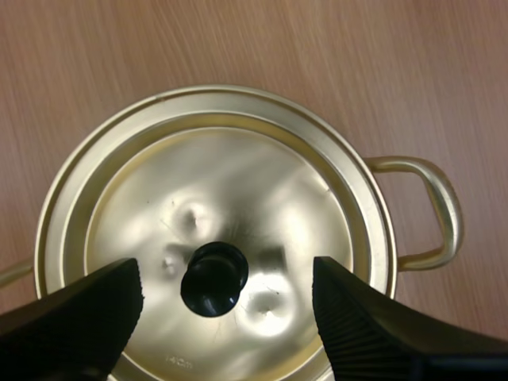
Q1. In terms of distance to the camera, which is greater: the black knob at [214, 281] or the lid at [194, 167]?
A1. the lid

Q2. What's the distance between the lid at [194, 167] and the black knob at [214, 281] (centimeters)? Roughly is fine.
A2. 6 cm

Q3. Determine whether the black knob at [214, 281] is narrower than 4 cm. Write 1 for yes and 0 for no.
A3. 1

